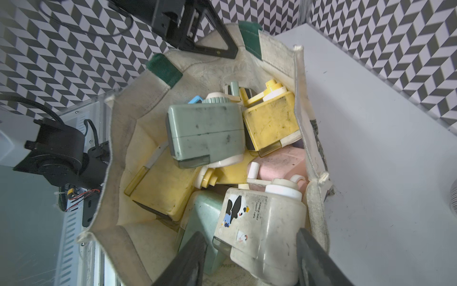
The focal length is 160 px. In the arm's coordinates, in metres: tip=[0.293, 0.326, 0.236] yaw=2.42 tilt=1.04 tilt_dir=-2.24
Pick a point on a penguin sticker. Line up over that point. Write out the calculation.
Penguin sticker: at (233, 210)
Where the gripper would land: (242, 243)
Error right in the picture ≈ -0.008 m
Error up in the picture ≈ 0.025 m
Picture right, in the arm's axes = (cos(yaw), sin(yaw)) = (cos(2.42), sin(2.42)) = (-0.751, 0.661)
Picture up, in the arm's axes = (-sin(yaw), cos(yaw)) = (-0.661, -0.751)
Move = error right · picture right + error up · picture up = -0.008 · (-0.751, 0.661) + 0.025 · (-0.661, -0.751) = (-0.011, -0.024) m
Goal = tip + move = (0.293, 0.326) + (-0.011, -0.024) = (0.282, 0.302) m
Distance to move = √((-0.011)² + (-0.024)²) = 0.026 m
Already lined up (within 0.02 m)? 0.026 ≥ 0.02, so no
